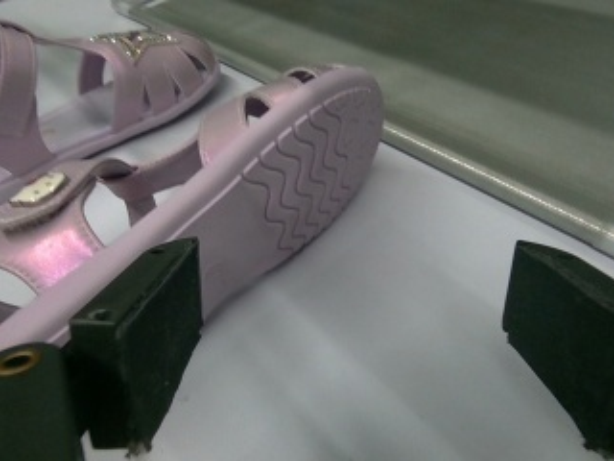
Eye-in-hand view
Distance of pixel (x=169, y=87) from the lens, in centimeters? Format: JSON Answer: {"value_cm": 25.3}
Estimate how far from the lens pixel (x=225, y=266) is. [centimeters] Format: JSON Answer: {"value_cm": 14.5}
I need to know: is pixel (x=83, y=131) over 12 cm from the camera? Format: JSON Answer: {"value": true}
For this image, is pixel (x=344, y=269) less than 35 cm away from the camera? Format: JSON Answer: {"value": true}
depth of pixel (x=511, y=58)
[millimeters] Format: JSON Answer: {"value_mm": 258}
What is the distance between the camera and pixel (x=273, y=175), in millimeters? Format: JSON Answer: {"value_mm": 135}
